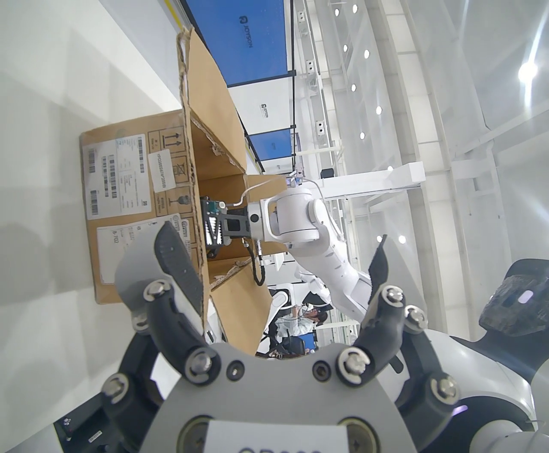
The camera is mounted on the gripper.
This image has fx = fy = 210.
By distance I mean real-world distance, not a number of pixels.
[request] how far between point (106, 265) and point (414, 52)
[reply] 20.9 feet
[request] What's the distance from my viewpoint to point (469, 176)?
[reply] 13.0 feet
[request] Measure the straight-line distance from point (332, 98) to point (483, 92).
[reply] 12.4 feet
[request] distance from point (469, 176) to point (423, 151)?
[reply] 3.3 feet
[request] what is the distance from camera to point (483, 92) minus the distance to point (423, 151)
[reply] -3.5 feet
